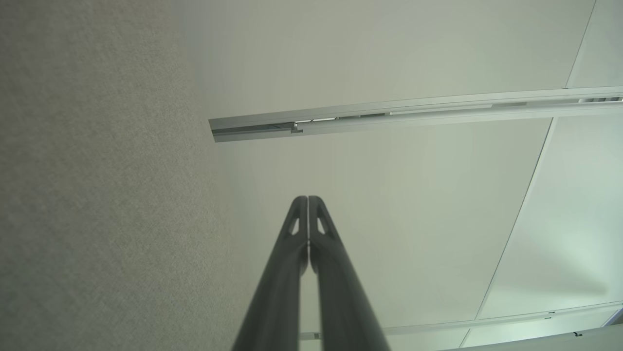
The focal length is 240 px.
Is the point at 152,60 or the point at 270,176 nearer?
the point at 152,60

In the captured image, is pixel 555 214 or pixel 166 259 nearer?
pixel 166 259

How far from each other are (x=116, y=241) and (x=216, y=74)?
555 mm

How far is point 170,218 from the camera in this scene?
9.01 inches

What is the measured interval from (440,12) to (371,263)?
2.689 feet

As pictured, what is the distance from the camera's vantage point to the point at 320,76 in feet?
2.021

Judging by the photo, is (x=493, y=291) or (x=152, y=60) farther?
(x=493, y=291)

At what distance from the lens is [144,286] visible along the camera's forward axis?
185 millimetres

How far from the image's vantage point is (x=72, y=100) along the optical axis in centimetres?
14.1

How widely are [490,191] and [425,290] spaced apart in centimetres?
51.3

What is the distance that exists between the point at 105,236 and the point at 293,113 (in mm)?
561

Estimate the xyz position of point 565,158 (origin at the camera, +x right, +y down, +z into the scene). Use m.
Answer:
(0.843, -0.077, 0.756)

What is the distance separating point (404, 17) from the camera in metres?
0.559

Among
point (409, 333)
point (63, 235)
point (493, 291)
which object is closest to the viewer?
point (63, 235)

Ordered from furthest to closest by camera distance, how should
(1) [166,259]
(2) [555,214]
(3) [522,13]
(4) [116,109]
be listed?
(2) [555,214] > (3) [522,13] > (1) [166,259] > (4) [116,109]

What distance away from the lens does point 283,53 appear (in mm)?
588

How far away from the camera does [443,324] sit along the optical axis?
1.179 meters

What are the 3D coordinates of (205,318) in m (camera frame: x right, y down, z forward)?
(-0.126, 0.160, 0.275)

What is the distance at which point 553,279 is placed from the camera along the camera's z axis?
1.056 meters

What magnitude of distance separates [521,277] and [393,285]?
0.595 meters

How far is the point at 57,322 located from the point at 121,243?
0.189 feet

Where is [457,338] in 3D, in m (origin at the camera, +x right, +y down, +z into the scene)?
(0.784, 0.843, 1.241)

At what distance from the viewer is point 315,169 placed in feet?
2.462
